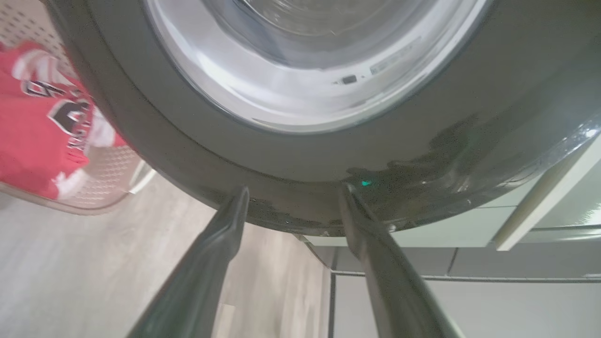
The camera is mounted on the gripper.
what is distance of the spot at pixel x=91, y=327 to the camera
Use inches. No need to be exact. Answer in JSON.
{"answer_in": 16}

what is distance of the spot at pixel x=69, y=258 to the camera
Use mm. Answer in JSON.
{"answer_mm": 386}

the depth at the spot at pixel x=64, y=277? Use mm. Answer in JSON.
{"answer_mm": 375}

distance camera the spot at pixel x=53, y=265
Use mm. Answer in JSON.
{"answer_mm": 365}

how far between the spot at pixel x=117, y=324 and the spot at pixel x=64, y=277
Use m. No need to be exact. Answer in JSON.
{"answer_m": 0.14}

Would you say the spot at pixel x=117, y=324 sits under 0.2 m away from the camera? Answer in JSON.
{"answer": false}

